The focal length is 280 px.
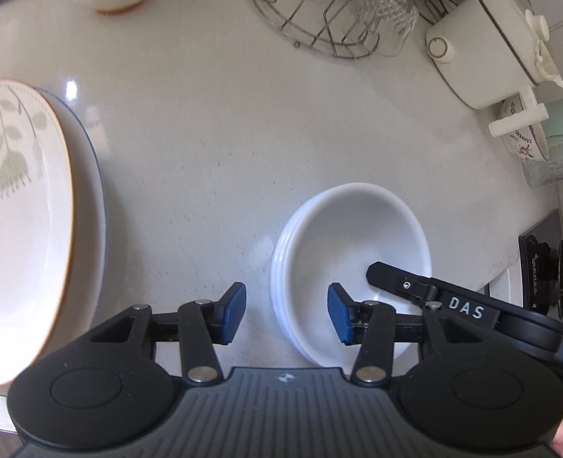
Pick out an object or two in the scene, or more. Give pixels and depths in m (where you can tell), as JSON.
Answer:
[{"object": "bench", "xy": [219, 151], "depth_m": 0.198}, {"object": "white lidded pot", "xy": [486, 55], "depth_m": 0.258}, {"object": "leaf-patterned cream plates", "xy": [25, 220]}]

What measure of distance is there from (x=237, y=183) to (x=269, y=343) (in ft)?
0.378

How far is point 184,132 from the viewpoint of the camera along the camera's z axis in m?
0.189

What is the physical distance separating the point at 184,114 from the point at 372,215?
0.153 m

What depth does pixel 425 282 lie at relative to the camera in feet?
0.556

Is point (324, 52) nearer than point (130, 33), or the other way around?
point (130, 33)

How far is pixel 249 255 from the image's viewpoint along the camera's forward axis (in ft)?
0.645

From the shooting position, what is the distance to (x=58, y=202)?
10.7cm

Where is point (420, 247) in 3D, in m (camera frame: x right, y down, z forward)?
(0.099, 0.014, 0.189)

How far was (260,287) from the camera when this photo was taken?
19.6 cm

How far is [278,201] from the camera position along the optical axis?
21.0 cm

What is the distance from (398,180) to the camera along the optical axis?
263 mm

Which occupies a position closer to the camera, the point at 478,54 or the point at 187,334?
the point at 187,334

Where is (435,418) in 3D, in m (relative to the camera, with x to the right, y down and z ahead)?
(0.030, 0.038, 0.042)

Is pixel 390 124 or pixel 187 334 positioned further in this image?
pixel 390 124

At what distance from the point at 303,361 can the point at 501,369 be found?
0.167 meters

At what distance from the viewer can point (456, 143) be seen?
0.322 meters

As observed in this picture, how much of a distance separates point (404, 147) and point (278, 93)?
14.4 cm
